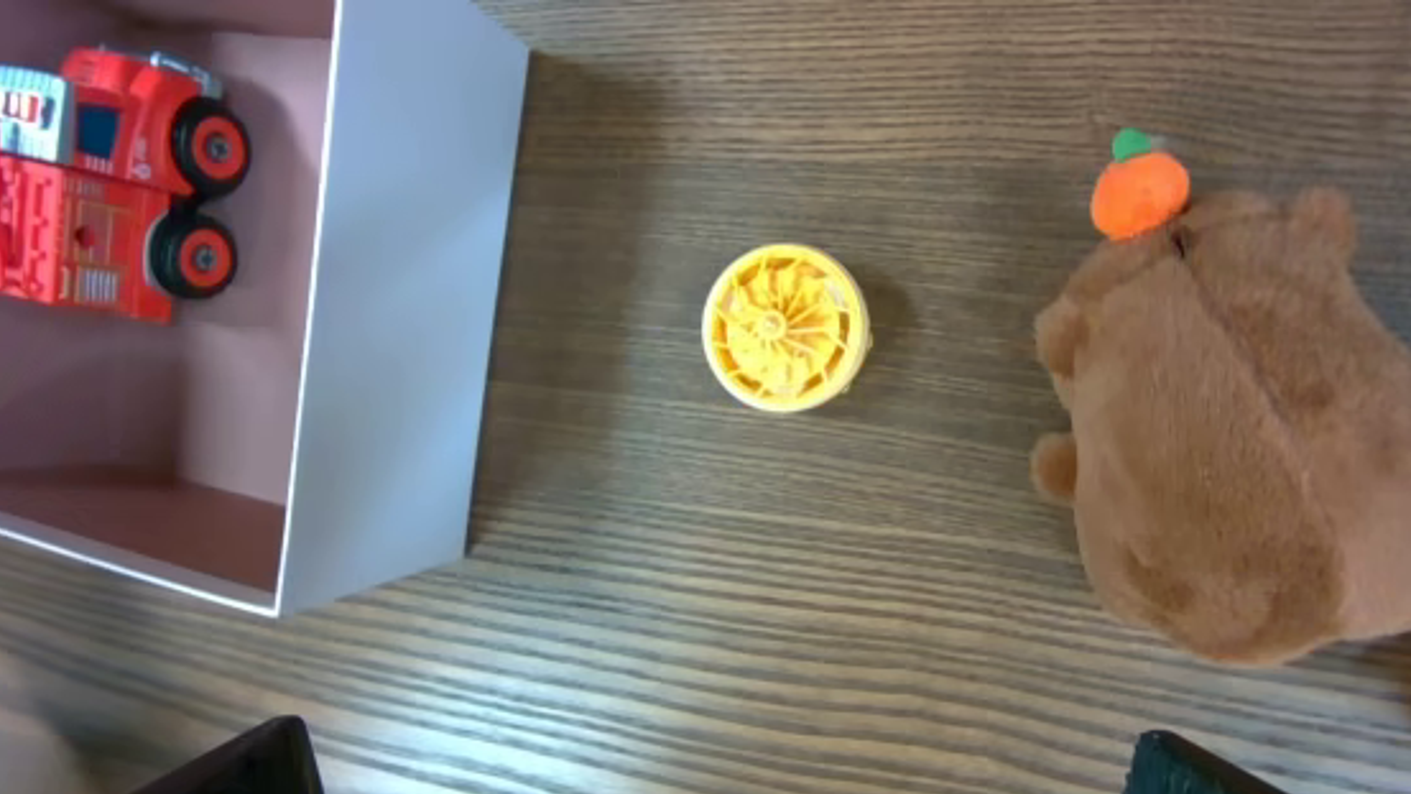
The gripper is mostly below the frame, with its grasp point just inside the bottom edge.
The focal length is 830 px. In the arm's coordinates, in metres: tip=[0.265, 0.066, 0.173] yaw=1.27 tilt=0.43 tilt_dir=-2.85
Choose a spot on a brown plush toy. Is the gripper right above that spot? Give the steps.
Brown plush toy: at (1261, 468)
Where the gripper would land: (876, 524)
Error right in the picture ~ 0.083 m
Error up in the picture ~ 0.028 m
Picture right, in the arm's axes = (cos(yaw), sin(yaw)) = (cos(1.27), sin(1.27)) = (0.296, 0.955)
Picture up, in the arm's axes = (-sin(yaw), cos(yaw)) = (-0.955, 0.296)
Move = error right * picture right + error up * picture up = 0.083 * (0.296, 0.955) + 0.028 * (-0.955, 0.296) = (-0.002, 0.088) m
Goal = tip + move = (0.265, 0.066) + (-0.002, 0.088) = (0.263, 0.154) m
Distance to move = sqrt((-0.002)**2 + 0.088**2) = 0.088 m
Lined up (within 0.02 m)? 0.088 >= 0.02, so no
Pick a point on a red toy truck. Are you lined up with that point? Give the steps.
Red toy truck: at (110, 141)
Where the gripper would land: (876, 524)
Error right in the picture ~ -0.263 m
Error up in the picture ~ 0.129 m
Picture right, in the arm's axes = (cos(yaw), sin(yaw)) = (cos(1.27), sin(1.27)) = (0.296, 0.955)
Picture up, in the arm's axes = (-sin(yaw), cos(yaw)) = (-0.955, 0.296)
Move = error right * picture right + error up * picture up = -0.263 * (0.296, 0.955) + 0.129 * (-0.955, 0.296) = (-0.201, -0.213) m
Goal = tip + move = (0.265, 0.066) + (-0.201, -0.213) = (0.064, -0.147) m
Distance to move = sqrt((-0.201)**2 + (-0.213)**2) = 0.293 m
Lined up (within 0.02 m)? 0.293 >= 0.02, so no
